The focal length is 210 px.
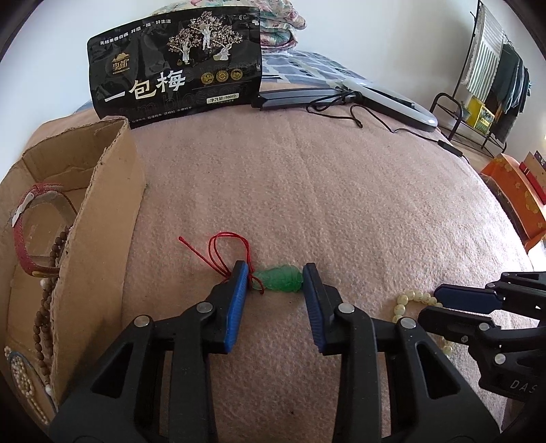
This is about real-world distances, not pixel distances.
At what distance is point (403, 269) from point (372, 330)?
0.087 metres

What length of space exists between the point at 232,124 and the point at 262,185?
0.114 m

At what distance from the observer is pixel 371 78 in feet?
4.224

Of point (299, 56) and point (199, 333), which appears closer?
point (199, 333)

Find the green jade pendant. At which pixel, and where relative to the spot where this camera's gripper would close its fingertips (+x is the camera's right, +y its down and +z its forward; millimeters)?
(280, 279), offset (4, 2, -17)

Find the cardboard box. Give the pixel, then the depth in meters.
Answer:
[102, 211], 0.079 meters

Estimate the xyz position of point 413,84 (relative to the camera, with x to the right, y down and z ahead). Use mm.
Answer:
(1244, -1159, 1282)

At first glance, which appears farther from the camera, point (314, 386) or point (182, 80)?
point (182, 80)

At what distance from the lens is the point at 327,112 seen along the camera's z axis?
0.288m

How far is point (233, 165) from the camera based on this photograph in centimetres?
18.0

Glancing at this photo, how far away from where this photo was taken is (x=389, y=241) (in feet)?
0.469

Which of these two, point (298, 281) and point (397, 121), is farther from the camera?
point (397, 121)

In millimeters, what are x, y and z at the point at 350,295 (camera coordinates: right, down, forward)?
(46, 49, 115)

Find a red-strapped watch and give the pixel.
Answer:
(25, 232)

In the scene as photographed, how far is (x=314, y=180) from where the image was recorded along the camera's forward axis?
17.8 centimetres

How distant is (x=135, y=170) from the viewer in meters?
0.128

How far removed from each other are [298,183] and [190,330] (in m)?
0.138

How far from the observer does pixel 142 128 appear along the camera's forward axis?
22.2 cm

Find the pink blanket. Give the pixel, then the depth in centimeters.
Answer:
(341, 190), 17.4 centimeters

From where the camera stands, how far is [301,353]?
92 mm

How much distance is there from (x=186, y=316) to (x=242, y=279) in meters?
0.037
